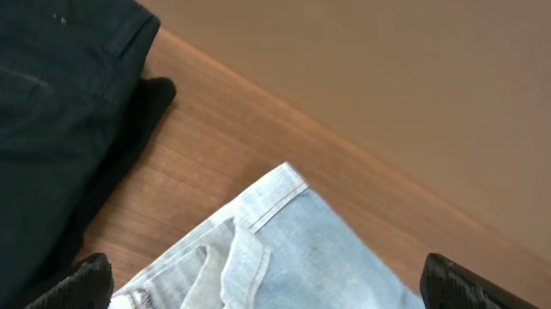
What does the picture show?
A crumpled light blue cloth and a dark cloth lie on a brown wood-grain surface, with dark gripper tips at the bottom edge.
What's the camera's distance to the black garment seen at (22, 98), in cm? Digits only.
19.2
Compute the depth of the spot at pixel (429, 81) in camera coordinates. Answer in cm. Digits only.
33.6
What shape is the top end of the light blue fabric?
It comes to a squared-off corner.
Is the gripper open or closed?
The gripper is open.
